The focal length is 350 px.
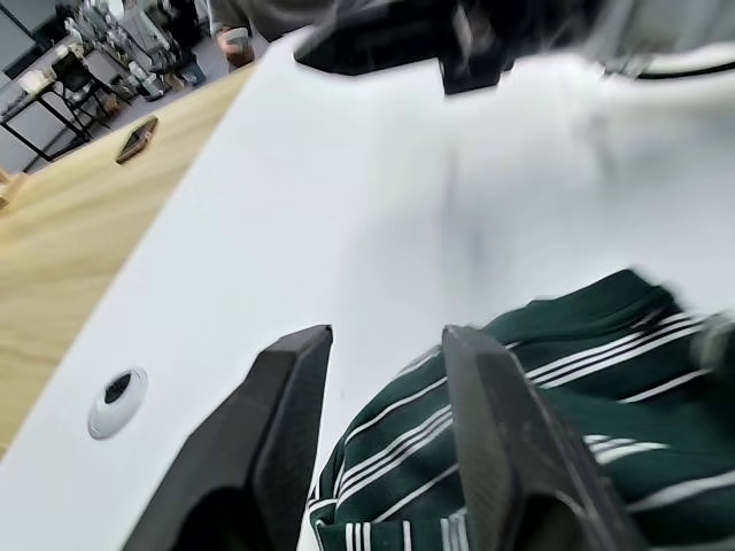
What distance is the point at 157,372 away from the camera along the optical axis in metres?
0.263

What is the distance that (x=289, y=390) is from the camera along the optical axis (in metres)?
0.068

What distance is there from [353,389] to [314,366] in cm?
11.8

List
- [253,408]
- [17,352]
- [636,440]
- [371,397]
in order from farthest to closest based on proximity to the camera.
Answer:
1. [17,352]
2. [371,397]
3. [636,440]
4. [253,408]

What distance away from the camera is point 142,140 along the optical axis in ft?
1.934

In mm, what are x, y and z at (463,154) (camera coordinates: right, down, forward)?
(67, -109, 264)

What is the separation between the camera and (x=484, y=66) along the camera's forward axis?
0.539 feet

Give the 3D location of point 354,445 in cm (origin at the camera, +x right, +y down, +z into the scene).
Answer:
(-1.0, 7.2, 16.8)

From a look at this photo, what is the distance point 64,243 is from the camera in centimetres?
49.4

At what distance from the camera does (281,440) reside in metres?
0.062

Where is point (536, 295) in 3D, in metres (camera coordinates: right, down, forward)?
(0.085, -0.001, 0.182)

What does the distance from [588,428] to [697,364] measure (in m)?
0.053

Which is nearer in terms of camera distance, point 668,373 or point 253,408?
point 253,408

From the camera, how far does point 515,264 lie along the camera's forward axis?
0.199 metres

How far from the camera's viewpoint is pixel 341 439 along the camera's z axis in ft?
0.581

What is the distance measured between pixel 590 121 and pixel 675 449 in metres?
0.206

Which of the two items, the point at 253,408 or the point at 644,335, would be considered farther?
the point at 644,335

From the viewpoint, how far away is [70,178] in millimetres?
653

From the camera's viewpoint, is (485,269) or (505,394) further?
(485,269)

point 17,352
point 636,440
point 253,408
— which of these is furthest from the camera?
point 17,352

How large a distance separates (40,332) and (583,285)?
1.730 feet

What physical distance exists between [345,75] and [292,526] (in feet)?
0.631

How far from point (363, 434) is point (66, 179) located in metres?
0.812
